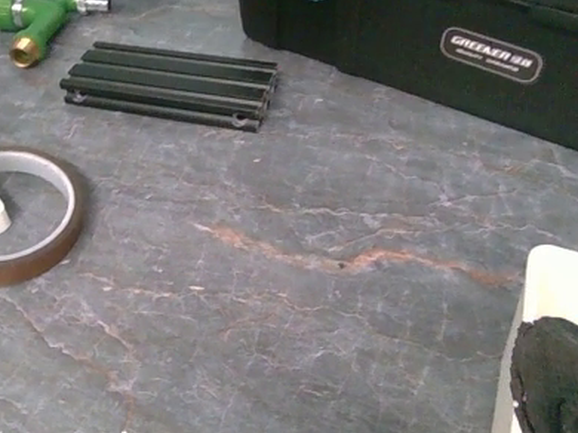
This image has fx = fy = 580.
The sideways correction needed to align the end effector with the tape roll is 11.8 centimetres to the left.
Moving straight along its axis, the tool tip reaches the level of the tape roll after 17.4 centimetres.
